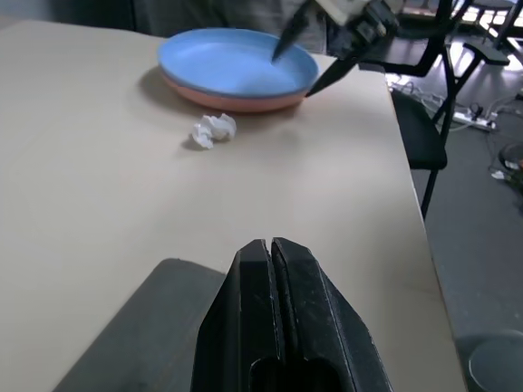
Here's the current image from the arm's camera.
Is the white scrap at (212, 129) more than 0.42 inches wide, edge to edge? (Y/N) Y
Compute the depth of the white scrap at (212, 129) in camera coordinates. about 33 centimeters
